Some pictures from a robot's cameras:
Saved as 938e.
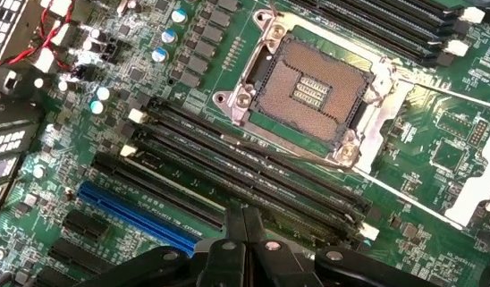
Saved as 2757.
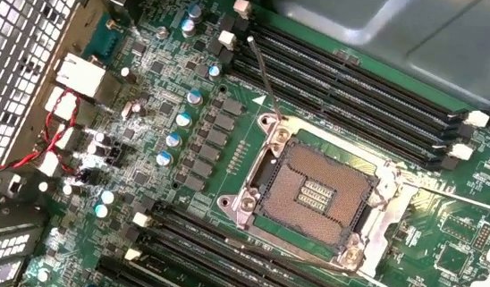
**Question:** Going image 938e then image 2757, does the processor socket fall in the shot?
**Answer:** Yes.

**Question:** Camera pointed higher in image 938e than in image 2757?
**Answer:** No.

